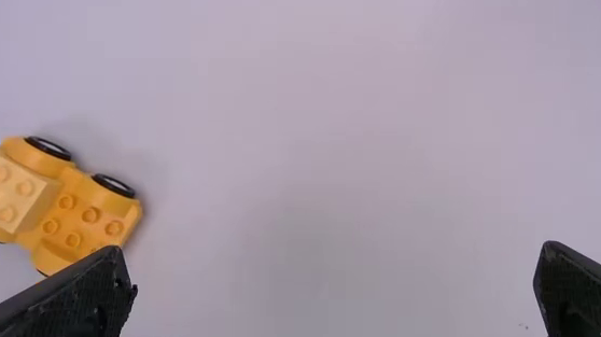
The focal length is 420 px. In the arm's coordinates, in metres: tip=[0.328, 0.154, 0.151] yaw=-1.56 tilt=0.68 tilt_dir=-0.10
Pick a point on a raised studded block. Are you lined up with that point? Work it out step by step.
Raised studded block: at (8, 193)
Going straight down, the gripper lands at: (309, 231)
Offset right in the image ≈ -0.167 m
Offset up in the image ≈ 0.023 m
Image right, in the arm's axes = (cos(yaw), sin(yaw)) = (cos(-1.56), sin(-1.56)) = (0.011, -1.000)
Image up, in the arm's axes = (-sin(yaw), cos(yaw)) = (1.000, 0.011)
Move = offset right * image right + offset up * image up = -0.167 * (0.011, -1.000) + 0.023 * (1.000, 0.011) = (0.021, 0.167) m
New position = tip + move = (0.328, 0.154) + (0.021, 0.167) = (0.349, 0.321) m
Distance to move = sqrt(0.021^2 + 0.167^2) = 0.168 m
Lined up (within 0.02 m)? 0.168 >= 0.02, so no
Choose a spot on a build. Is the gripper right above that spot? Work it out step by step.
Build: at (85, 221)
Going straight down, the gripper lands at: (309, 231)
Offset right in the image ≈ -0.131 m
Offset up in the image ≈ 0.007 m
Image right, in the arm's axes = (cos(yaw), sin(yaw)) = (cos(-1.56), sin(-1.56)) = (0.011, -1.000)
Image up, in the arm's axes = (-sin(yaw), cos(yaw)) = (1.000, 0.011)
Move = offset right * image right + offset up * image up = -0.131 * (0.011, -1.000) + 0.007 * (1.000, 0.011) = (0.006, 0.131) m
New position = tip + move = (0.328, 0.154) + (0.006, 0.131) = (0.334, 0.285) m
Distance to move = sqrt(0.006^2 + 0.131^2) = 0.131 m
Lined up (within 0.02 m)? 0.131 >= 0.02, so no
